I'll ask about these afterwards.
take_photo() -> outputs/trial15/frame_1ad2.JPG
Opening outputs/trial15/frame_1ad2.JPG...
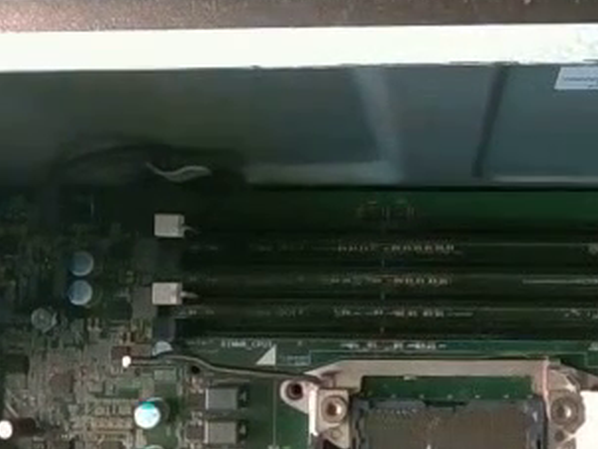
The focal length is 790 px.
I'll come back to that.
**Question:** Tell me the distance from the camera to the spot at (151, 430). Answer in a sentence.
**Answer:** Looking through the camera, the spot at (151, 430) is about 25.1 centimetres away.

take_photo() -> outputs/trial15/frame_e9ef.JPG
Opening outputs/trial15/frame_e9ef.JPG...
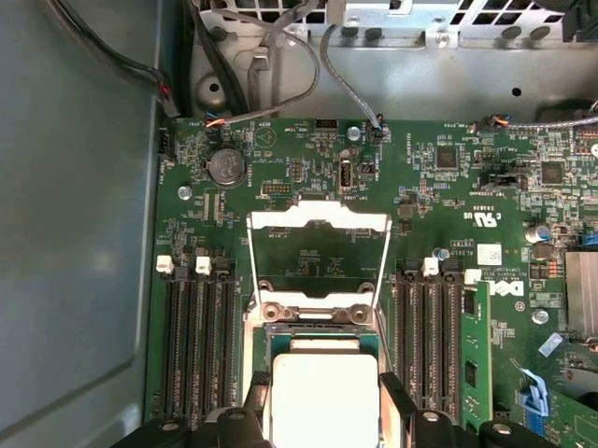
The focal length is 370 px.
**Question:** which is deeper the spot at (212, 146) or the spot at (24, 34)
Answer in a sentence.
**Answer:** From the camera's viewpoint, the farther of the spot at (212, 146) and the spot at (24, 34) is the spot at (212, 146).

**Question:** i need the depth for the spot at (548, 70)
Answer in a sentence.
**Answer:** The spot at (548, 70) lies at roughly 22.4 centimetres from the camera.

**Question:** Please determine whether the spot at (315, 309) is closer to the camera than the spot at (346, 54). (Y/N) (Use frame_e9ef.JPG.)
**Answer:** Y.

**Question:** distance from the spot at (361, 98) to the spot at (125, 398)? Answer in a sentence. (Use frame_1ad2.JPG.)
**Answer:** The vector from the spot at (361, 98) to the spot at (125, 398) has a length of 14.1 centimetres.

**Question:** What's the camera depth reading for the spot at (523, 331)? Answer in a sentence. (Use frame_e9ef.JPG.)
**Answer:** The depth at the spot at (523, 331) is 19.6 centimetres.

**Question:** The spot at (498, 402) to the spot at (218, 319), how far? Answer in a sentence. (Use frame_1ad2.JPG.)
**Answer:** Measured point to point, the spot at (498, 402) and the spot at (218, 319) are 9.1 centimetres apart.

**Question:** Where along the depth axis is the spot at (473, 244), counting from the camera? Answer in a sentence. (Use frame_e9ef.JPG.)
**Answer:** The picture puts the spot at (473, 244) at a depth of 20.2 centimetres.

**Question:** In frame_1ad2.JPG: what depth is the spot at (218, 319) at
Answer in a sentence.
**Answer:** The spot at (218, 319) appears at a camera distance of 25.0 centimetres.

